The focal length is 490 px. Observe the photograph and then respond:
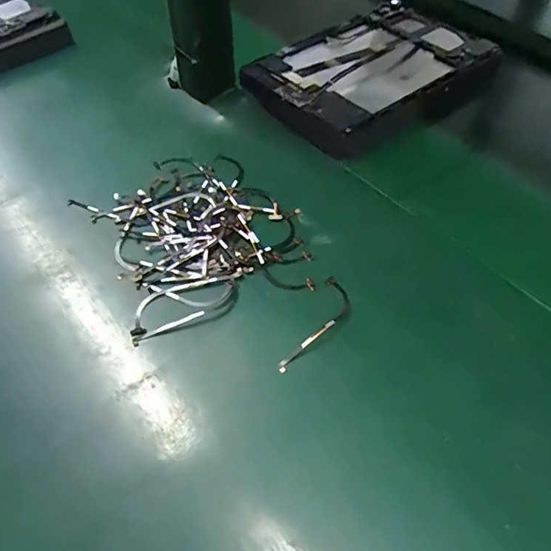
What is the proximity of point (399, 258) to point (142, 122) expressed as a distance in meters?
0.27

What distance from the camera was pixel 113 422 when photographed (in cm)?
29.3

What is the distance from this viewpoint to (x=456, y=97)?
0.48 m

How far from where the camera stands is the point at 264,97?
467 millimetres

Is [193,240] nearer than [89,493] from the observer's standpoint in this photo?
No

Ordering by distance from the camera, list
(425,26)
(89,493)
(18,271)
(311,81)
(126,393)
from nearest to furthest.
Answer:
1. (89,493)
2. (126,393)
3. (18,271)
4. (311,81)
5. (425,26)

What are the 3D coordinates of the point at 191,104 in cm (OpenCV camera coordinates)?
(-8.2, -16.5, 47.4)

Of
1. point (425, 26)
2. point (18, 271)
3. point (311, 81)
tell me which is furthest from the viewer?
point (425, 26)

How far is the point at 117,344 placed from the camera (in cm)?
32.5

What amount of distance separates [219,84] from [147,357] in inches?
11.50

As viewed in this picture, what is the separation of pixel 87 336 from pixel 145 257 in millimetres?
75

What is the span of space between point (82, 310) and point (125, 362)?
5.4 centimetres

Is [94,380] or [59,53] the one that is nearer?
[94,380]

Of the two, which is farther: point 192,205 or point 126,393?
point 192,205

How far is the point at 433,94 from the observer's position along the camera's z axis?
0.47 meters

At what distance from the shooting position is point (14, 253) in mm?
372

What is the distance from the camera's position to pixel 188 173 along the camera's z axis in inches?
16.85

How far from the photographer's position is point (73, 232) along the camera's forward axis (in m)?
0.38

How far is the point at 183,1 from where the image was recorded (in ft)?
1.33

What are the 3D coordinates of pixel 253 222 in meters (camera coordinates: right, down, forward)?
(-0.018, -0.042, 0.387)

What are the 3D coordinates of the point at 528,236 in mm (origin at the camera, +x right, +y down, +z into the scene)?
(204, -32, 393)

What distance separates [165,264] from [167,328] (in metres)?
0.06

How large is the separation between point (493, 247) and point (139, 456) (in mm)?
301
